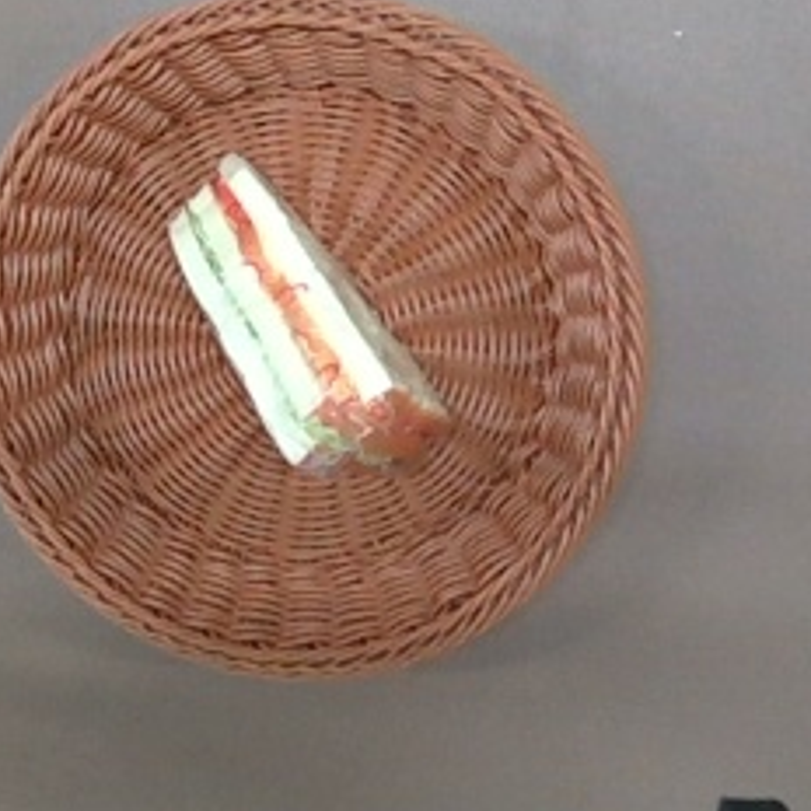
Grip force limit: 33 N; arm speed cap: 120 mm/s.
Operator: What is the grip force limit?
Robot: The grip force limit is 33 N.
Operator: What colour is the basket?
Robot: The basket is reddish brown.
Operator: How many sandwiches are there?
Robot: There is one sandwich.
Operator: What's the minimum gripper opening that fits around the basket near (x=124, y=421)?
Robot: 291 millimeters
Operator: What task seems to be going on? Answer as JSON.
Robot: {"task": "picking up or placing a sandwich in a wicker basket"}
